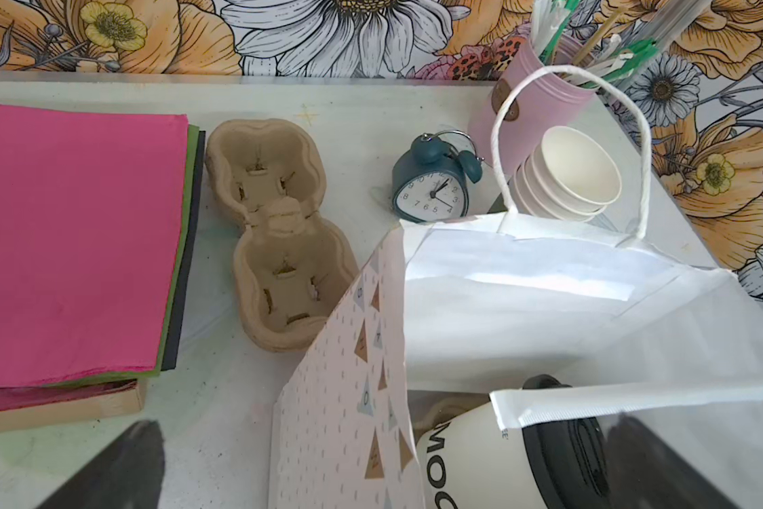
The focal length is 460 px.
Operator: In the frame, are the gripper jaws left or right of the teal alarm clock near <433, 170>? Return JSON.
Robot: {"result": "left"}
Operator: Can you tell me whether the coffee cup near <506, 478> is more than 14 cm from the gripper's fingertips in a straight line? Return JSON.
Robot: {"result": true}
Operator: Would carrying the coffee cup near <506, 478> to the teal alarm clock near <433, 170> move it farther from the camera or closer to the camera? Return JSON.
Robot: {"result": "farther"}
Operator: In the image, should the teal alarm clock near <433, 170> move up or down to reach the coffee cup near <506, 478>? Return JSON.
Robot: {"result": "down"}
